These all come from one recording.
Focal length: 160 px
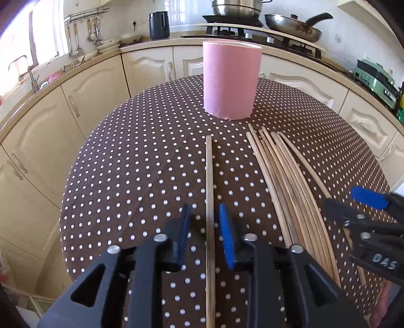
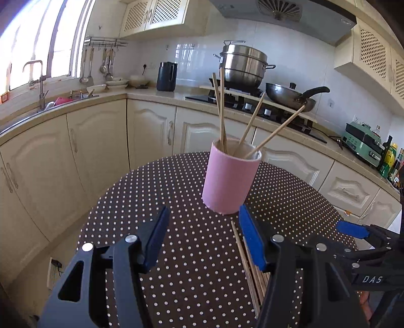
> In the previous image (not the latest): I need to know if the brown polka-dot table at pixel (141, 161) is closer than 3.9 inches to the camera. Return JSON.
{"result": false}
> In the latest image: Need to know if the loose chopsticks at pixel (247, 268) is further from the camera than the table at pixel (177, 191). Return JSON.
{"result": false}
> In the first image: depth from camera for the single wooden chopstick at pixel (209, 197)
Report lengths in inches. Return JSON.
{"result_in": 5.4}
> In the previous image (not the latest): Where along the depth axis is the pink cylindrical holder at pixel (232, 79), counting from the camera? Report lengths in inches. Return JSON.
{"result_in": 6.7}
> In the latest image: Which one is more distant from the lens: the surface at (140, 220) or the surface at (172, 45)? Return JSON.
{"result": "surface at (172, 45)"}
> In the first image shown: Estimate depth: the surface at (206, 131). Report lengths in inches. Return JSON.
{"result_in": 7.8}
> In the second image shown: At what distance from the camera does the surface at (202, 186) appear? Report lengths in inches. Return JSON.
{"result_in": 12.4}
